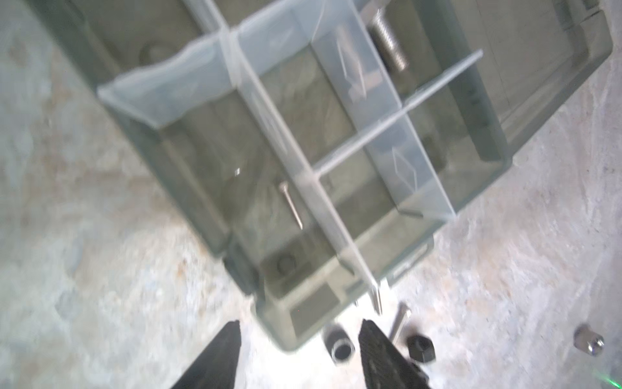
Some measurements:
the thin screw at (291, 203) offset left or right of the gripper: 0.6 centimeters to the left
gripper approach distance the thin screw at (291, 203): 8.3 centimeters
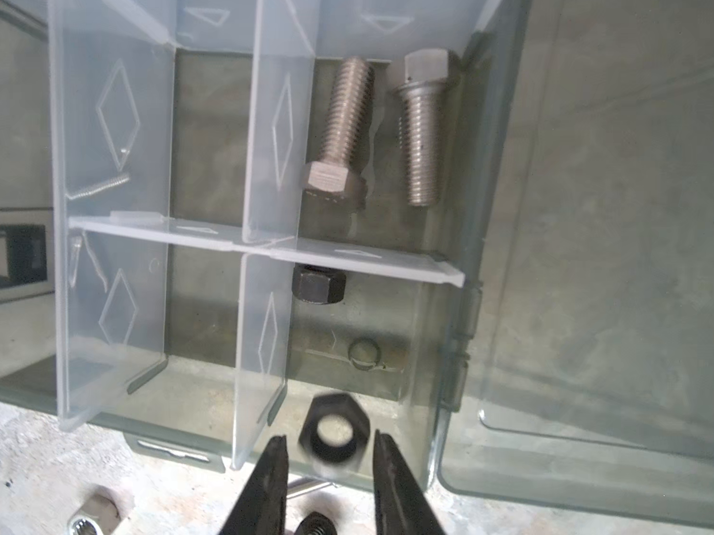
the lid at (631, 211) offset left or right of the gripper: 12.4 centimeters to the right
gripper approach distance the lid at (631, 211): 6.3 centimeters
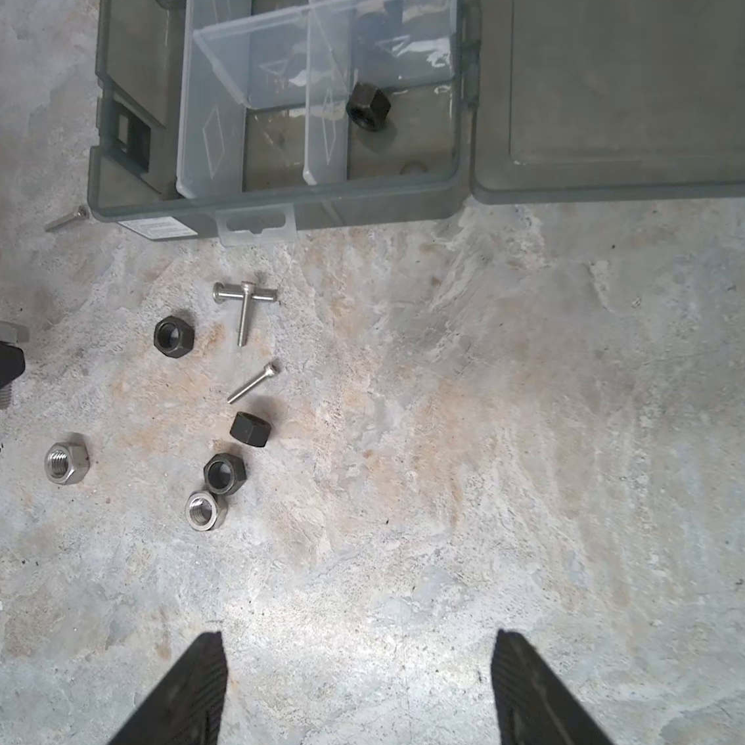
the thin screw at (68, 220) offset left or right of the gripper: 19.4 centimeters to the left
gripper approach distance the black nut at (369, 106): 20.3 centimeters
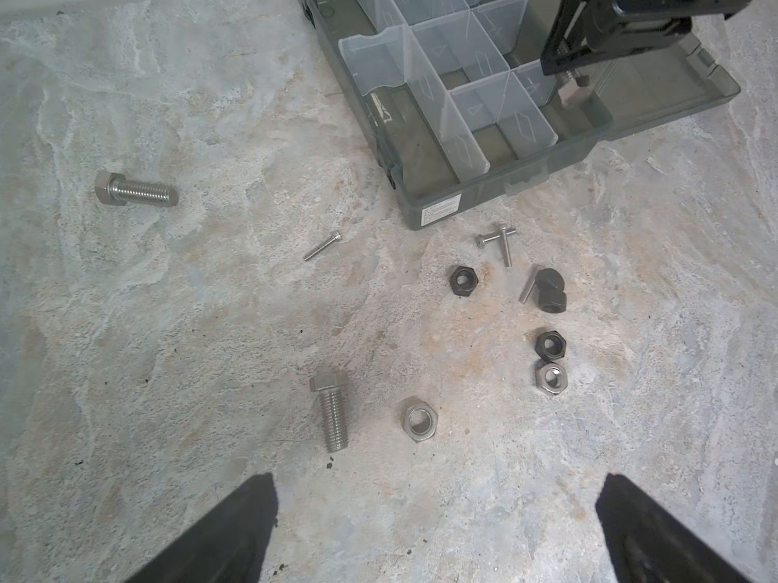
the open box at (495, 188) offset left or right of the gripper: 4.8 centimeters to the right
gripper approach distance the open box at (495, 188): 22.7 centimeters
